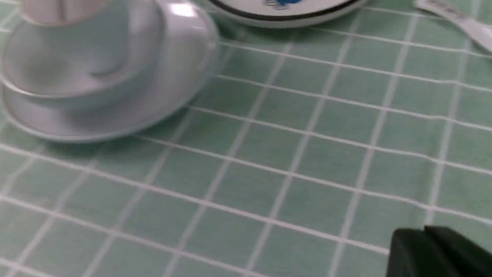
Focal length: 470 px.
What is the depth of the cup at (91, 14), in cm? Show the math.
Actual span ≈ 6.5 cm
Edges: (37, 30), (127, 4)
Span in the image = √((127 − 37)² + (30 − 4)²) = 94 px
Distance = focal length × actual span ÷ span in the image = 470 × 6.5 ÷ 94 = 32.5 cm
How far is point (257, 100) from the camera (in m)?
0.372
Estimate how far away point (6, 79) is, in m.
0.364
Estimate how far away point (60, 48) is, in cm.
34.4
